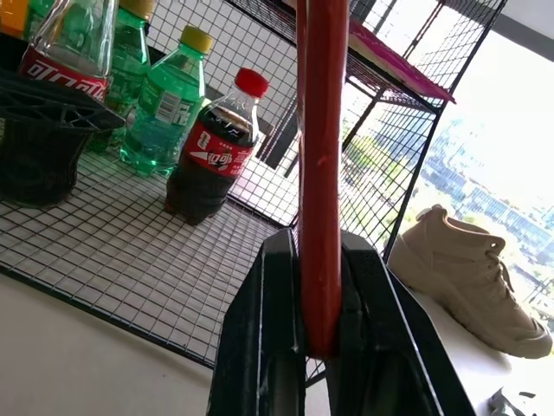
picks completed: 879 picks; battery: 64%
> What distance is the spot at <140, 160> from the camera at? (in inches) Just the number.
14.2
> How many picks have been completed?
879 picks have been completed.
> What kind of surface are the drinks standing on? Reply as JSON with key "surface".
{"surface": "black wire mesh shelf"}
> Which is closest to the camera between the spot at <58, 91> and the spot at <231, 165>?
spot at <58, 91>
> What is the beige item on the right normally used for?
It is a shoe, worn to cover and protect the foot.
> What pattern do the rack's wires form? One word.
Grid
